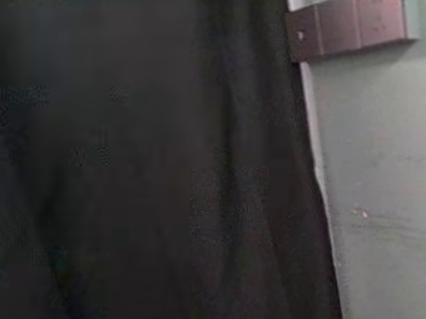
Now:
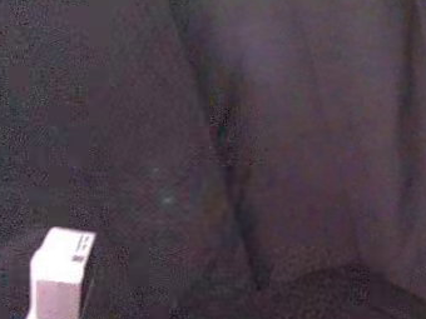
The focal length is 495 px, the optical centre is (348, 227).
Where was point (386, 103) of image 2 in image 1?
[209, 184]
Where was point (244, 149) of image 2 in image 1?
[68, 228]
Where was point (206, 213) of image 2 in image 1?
[24, 292]
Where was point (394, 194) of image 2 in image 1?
[218, 264]
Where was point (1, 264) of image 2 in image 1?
out of view
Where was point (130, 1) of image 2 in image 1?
out of view
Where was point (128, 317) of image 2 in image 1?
out of view
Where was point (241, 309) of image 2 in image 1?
out of view
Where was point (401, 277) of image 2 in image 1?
out of view
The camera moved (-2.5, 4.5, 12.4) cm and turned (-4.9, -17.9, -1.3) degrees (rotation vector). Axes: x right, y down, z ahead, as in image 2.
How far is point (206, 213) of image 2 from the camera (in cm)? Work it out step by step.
Same point in image 1: (24, 292)
Lens distortion: small
With the camera's turn undone = (24, 292) rotated by (4.9, 17.9, 1.3) degrees = (213, 239)
Shift in y = 239 - 213 = 26 px
Pixels from centre = 239 - 227 = 12 px
Depth = (focal length * move down - pixels from centre * move ahead) / shift = (495 * 4.5 - 12 * 12.4) / 26 = (2227.5 - 148.8) / 26 = 2078.7 / 26 = 79.9 cm
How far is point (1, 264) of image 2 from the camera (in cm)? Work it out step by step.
Same point in image 1: out of view, so can't triangulate
Estimated depth ~ 68.8 cm
